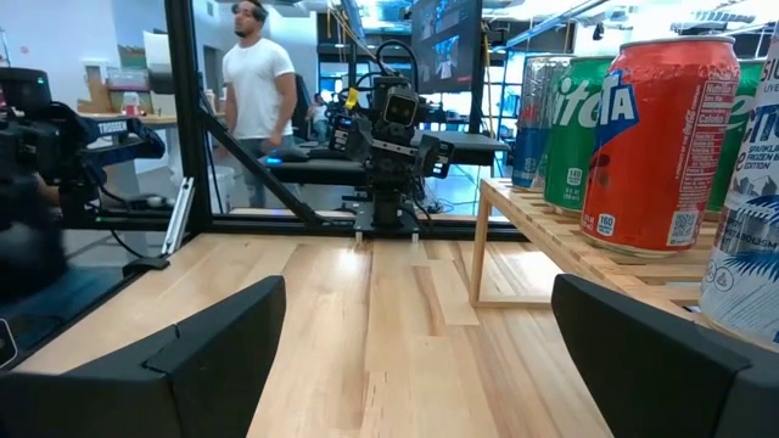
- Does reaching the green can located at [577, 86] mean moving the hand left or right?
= right
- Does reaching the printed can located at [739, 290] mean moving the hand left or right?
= right
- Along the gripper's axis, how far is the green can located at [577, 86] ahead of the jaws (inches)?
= 8.7
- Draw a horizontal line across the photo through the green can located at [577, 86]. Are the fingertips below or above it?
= below
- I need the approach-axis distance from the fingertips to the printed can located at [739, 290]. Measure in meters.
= 0.041
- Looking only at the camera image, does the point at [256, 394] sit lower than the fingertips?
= yes
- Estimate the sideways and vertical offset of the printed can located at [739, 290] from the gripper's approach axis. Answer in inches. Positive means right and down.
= [5.1, 1.0]
